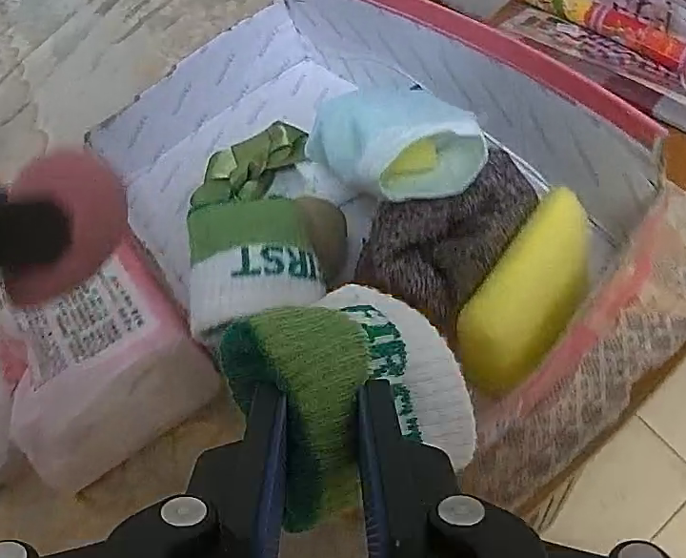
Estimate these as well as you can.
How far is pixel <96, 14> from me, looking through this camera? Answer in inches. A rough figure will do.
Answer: about 22 inches
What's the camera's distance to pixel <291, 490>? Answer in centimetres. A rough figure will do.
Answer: about 13 centimetres
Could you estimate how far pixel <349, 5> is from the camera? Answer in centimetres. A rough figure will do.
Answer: about 30 centimetres
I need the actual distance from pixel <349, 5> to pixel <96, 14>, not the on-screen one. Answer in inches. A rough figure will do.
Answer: about 16 inches
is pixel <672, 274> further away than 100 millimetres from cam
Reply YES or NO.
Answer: YES
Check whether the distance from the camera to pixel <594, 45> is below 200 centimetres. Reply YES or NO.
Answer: YES
